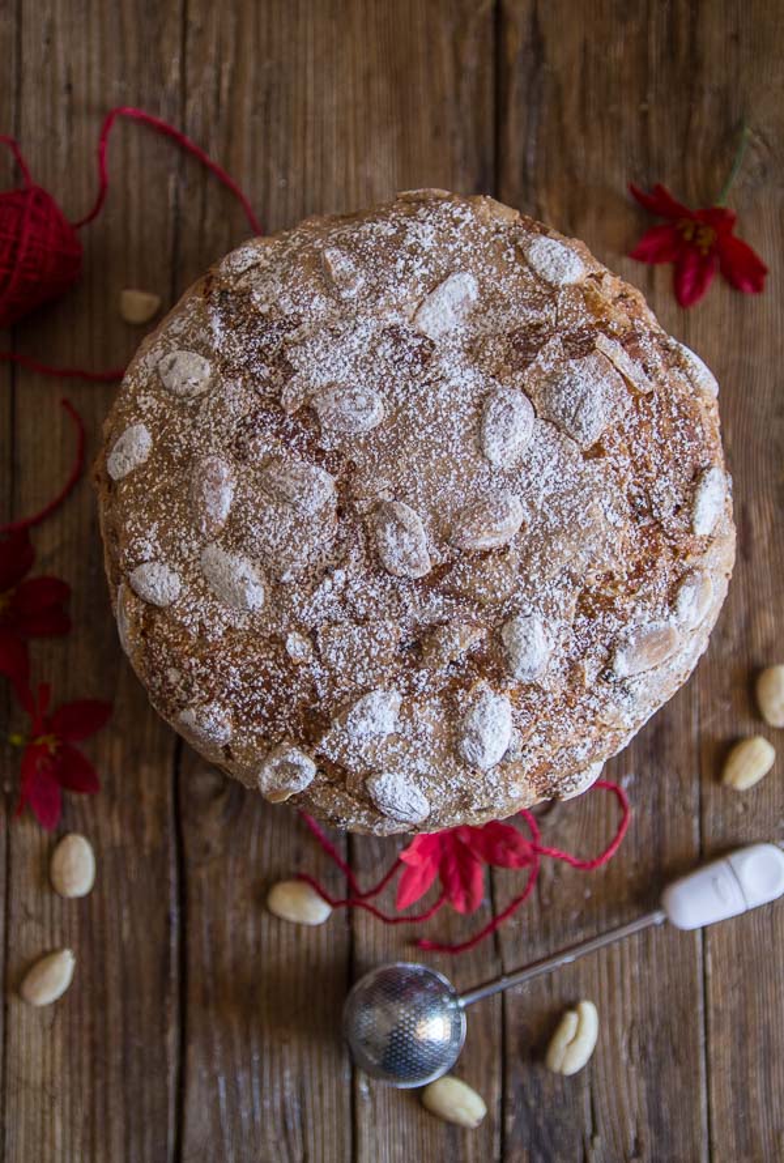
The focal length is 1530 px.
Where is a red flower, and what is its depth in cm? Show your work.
Pixel: (56, 753)
Edges: (42, 826), (65, 703)
Span in the image = √((65 − 42)² + (826 − 703)²) = 125 px
Real span ≈ 4.4 cm
Distance = focal length × real span ÷ span in the image = 1530 × 4.4 ÷ 125 = 53.9 cm
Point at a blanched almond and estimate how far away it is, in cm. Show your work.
Pixel: (400, 540)
Edges: (386, 501), (414, 576)
Span in the image = √((414 − 386)² + (576 − 501)²) = 80 px
Real span ≈ 2.4 cm
Distance = focal length × real span ÷ span in the image = 1530 × 2.4 ÷ 80 = 45.9 cm
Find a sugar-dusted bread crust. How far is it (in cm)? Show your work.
Pixel: (414, 515)
Edges: (116, 604), (718, 421)
Span in the image = √((718 − 116)² + (604 − 421)²) = 629 px
Real span ≈ 18.7 cm
Distance = focal length × real span ÷ span in the image = 1530 × 18.7 ÷ 629 = 45.5 cm
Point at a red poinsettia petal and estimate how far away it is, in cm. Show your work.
Pixel: (39, 789)
Edges: (29, 748), (50, 830)
Span in the image = √((50 − 29)² + (830 − 748)²) = 85 px
Real span ≈ 3.0 cm
Distance = focal length × real span ÷ span in the image = 1530 × 3.0 ÷ 85 = 54.0 cm
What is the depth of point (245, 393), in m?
0.46
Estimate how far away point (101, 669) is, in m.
0.55
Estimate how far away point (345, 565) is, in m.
0.45
